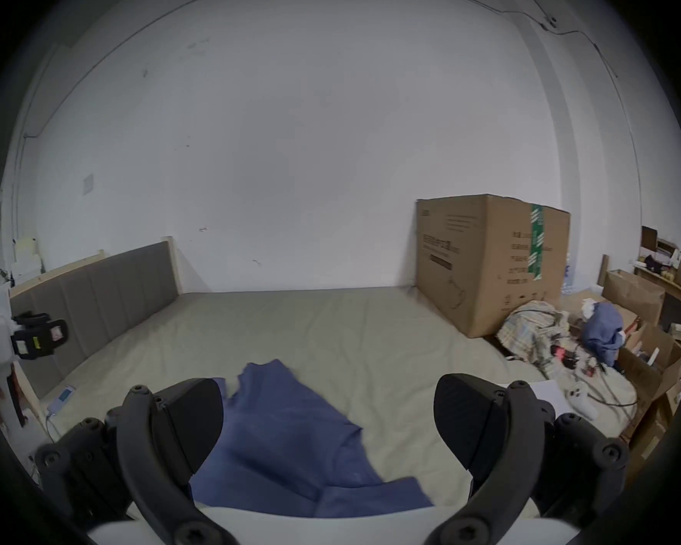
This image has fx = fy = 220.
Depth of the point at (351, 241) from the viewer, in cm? About 118 centimetres
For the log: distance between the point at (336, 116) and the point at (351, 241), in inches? About 28 inches
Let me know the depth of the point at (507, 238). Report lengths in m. About 0.58 metres
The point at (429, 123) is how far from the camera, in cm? About 99 centimetres
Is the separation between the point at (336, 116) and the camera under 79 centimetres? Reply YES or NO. NO
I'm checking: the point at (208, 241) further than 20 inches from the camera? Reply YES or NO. YES
